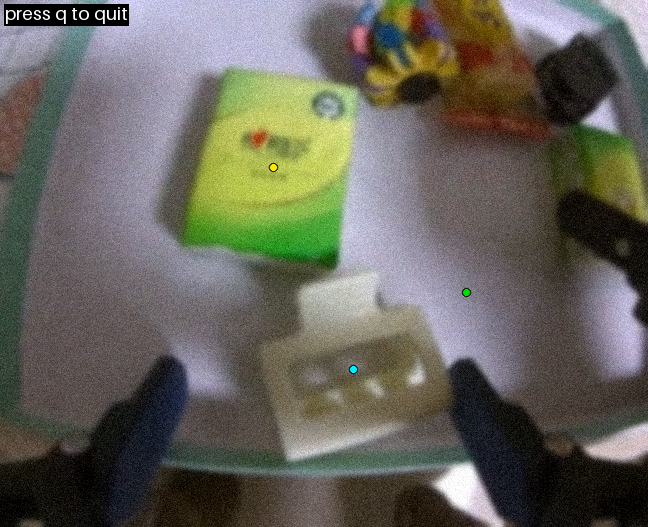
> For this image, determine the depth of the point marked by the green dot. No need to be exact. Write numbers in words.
Fifteen centimetres.
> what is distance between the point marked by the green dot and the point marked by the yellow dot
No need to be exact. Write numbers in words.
Nine centimetres.
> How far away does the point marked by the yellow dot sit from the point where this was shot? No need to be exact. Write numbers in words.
Twelve centimetres.
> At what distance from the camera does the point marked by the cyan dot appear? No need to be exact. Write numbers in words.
Eleven centimetres.
